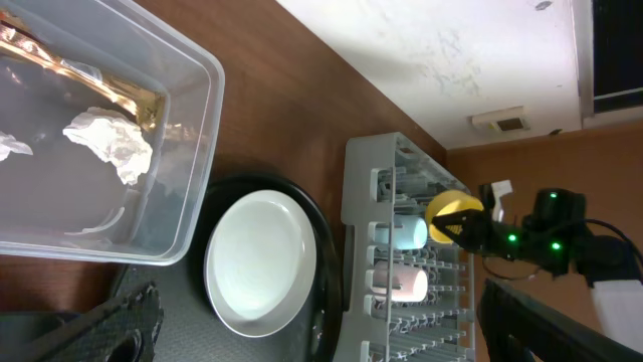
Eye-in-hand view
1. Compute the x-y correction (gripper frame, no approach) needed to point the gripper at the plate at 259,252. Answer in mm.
left: 85 millimeters and down: 210 millimeters
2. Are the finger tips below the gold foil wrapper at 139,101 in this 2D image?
yes
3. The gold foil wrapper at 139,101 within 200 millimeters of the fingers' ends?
no
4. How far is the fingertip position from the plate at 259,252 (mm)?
roughly 365 millimeters
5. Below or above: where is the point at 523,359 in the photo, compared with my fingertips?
below
